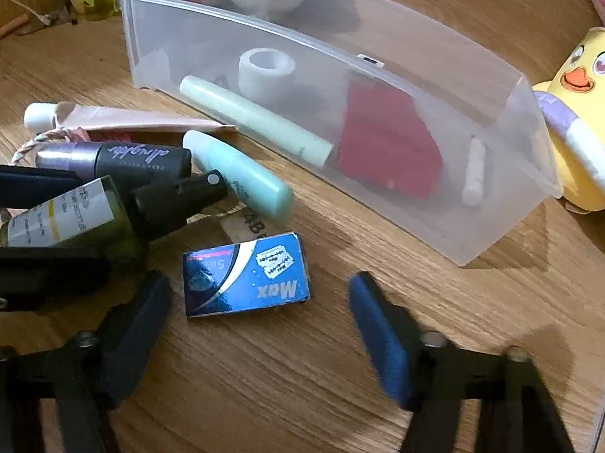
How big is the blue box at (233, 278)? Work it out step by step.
True size ≈ 4.8 cm
Opposite edges: (184, 288), (306, 264)
Size in pixels = √((306 - 184)² + (288 - 264)²) = 124 px
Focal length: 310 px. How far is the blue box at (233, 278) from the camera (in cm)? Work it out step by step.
Depth = focal length · true size / size in pixels = 310 · 4.8 / 124 = 12.0 cm
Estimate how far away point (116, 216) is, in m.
0.100
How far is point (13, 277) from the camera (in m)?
0.067
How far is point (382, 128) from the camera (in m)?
0.124
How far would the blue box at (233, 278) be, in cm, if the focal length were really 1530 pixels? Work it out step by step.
Depth = focal length · true size / size in pixels = 1530 · 4.8 / 124 = 59.2 cm
